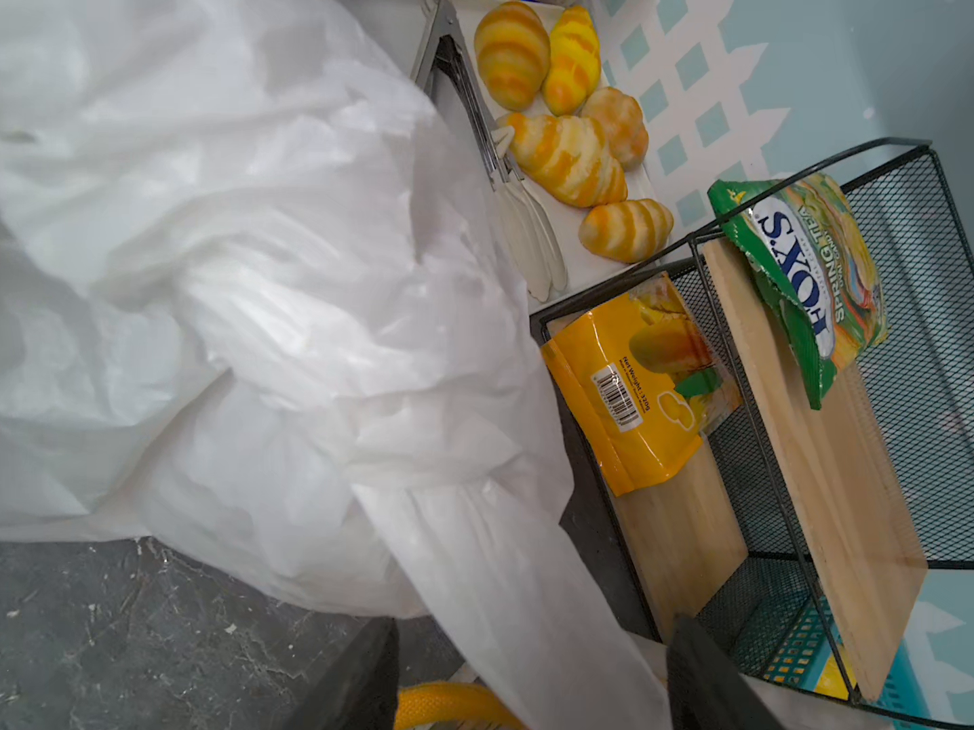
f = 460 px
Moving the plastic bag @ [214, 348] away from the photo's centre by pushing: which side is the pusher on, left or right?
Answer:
Right
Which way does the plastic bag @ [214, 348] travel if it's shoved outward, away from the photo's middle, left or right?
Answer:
Left
